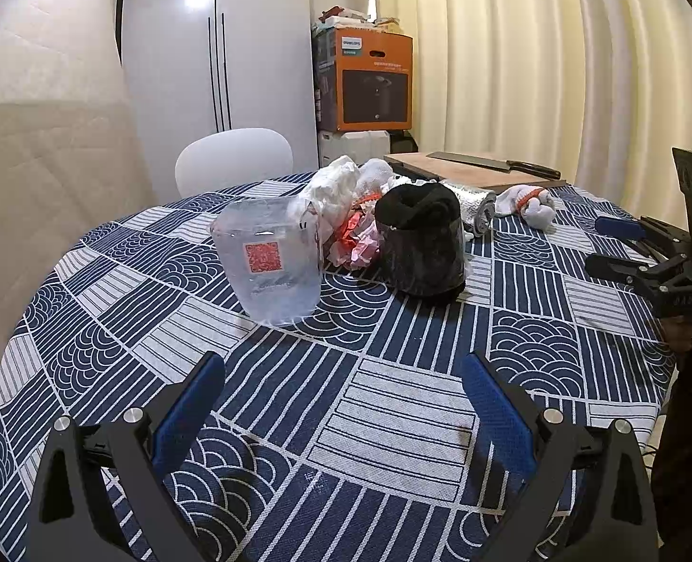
nearer item, the point at column 395, row 503 vs the point at column 275, row 432 - The point at column 395, row 503.
the point at column 290, row 373 camera range - 165 millimetres.
the point at column 402, row 511 range from camera - 97 millimetres.
